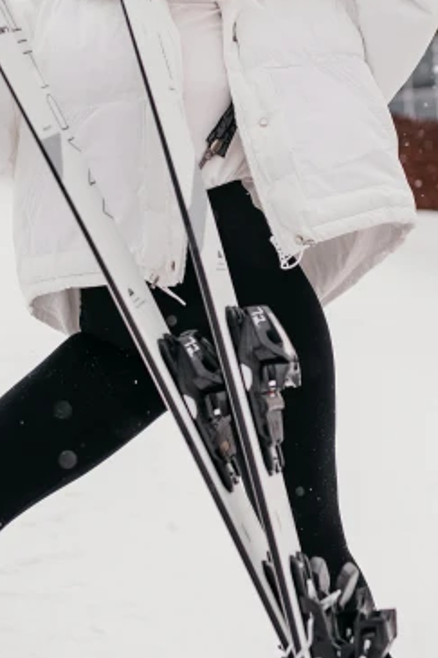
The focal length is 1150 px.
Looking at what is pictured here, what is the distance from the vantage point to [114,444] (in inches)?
72.6

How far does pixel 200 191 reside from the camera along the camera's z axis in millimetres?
1671

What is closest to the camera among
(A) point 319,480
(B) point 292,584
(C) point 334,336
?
(B) point 292,584

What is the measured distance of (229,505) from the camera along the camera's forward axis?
5.40 ft

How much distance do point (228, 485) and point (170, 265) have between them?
1.16 ft

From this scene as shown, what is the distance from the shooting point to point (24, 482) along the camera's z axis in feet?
5.96

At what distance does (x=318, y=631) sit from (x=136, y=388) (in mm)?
493

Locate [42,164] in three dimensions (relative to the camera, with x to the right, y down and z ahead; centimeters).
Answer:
(-28, -26, 181)

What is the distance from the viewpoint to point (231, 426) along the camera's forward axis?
5.36 feet

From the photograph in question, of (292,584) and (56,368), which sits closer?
(292,584)

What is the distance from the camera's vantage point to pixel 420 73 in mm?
10272

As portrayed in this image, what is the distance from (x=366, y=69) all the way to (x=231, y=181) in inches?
11.0

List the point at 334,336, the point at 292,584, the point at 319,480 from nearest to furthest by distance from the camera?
the point at 292,584
the point at 319,480
the point at 334,336

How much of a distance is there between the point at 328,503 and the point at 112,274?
0.52 meters

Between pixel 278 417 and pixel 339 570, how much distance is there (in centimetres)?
37

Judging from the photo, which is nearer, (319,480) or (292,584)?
(292,584)

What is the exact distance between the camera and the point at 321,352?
1854 millimetres

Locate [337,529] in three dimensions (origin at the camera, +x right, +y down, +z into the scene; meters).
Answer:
(0.19, 0.32, 1.86)

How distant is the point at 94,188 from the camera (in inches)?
68.1

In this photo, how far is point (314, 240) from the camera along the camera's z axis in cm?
172

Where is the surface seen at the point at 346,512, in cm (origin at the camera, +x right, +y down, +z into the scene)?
(43, 61, 385)

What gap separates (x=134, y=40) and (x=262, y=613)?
6.23 feet

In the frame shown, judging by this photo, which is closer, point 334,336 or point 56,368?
point 56,368
